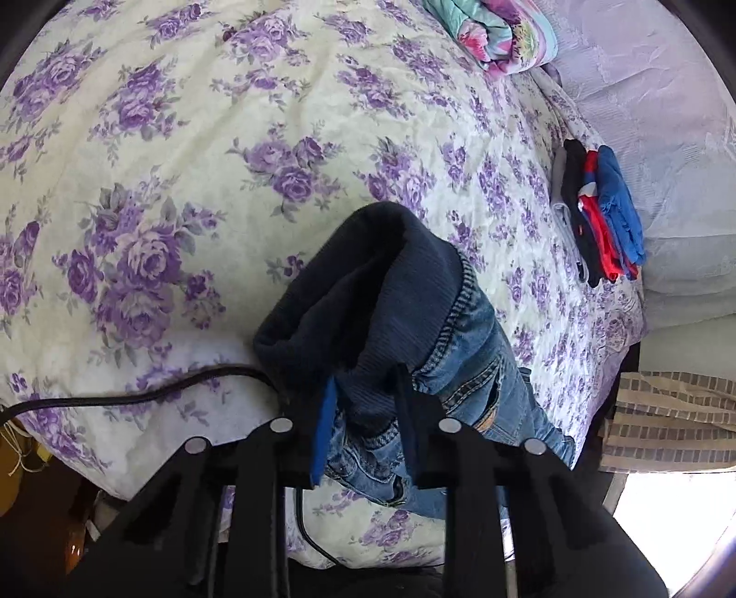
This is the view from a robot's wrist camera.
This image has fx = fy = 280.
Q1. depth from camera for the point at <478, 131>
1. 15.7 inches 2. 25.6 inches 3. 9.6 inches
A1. 3.

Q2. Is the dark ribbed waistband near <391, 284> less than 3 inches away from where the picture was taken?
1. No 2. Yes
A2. 1.

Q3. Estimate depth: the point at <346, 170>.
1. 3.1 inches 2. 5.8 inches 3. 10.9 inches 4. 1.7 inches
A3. 2.

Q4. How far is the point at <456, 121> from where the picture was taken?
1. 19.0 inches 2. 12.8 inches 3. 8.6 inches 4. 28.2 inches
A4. 3.

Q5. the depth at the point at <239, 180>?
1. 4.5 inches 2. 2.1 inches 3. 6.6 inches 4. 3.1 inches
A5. 1.

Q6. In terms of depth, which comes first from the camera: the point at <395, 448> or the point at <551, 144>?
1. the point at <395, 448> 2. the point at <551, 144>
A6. 1.

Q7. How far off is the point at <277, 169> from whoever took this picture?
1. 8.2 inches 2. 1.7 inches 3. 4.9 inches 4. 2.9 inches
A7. 3.

